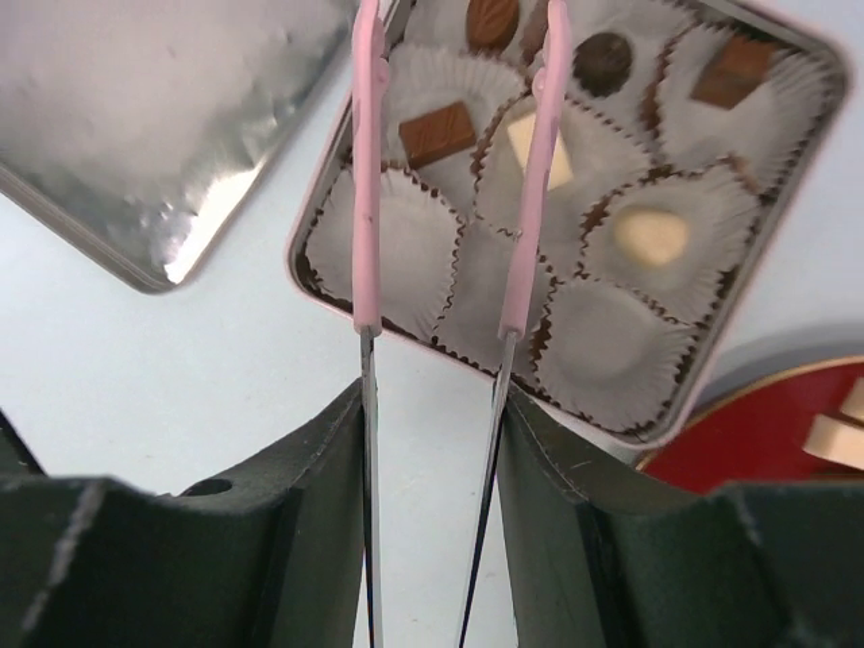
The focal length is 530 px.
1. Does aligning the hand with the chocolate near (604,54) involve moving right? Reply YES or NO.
YES
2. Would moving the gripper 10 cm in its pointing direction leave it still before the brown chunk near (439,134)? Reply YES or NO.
YES
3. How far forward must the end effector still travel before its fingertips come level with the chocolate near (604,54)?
Something like 6.7 in.
